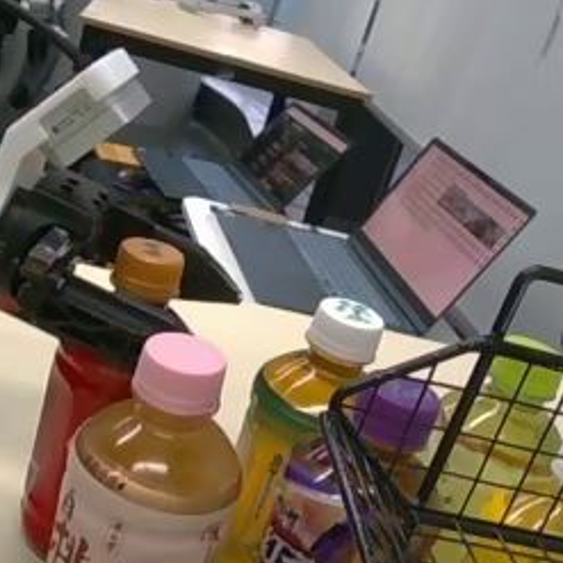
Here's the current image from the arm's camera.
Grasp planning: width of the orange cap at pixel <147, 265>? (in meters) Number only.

0.029

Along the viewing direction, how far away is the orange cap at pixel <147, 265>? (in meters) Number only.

0.369

